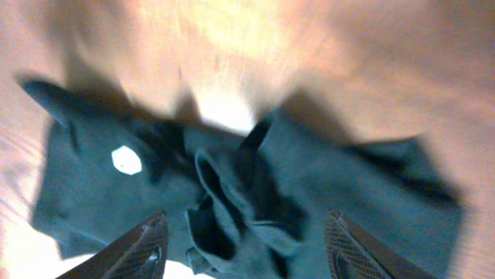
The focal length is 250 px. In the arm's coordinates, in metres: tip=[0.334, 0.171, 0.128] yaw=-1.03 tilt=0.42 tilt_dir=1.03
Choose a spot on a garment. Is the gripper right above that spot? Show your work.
Garment: at (246, 191)
Where the gripper would land: (275, 171)
Error right in the picture ≈ -0.019 m
Error up in the picture ≈ -0.011 m
Picture right, in the arm's axes = (cos(yaw), sin(yaw)) = (cos(-1.03), sin(-1.03)) = (0.515, -0.857)
Picture up, in the arm's axes = (-sin(yaw), cos(yaw)) = (0.857, 0.515)
Move = error right × picture right + error up × picture up = -0.019 × (0.515, -0.857) + (-0.011) × (0.857, 0.515) = (-0.019, 0.011) m
Target = tip + move = (0.334, 0.171) + (-0.019, 0.011) = (0.315, 0.182) m
Length of the move = √((-0.019)² + 0.011²) = 0.022 m
Lined up (within 0.02 m)? 0.022 ≥ 0.02, so no
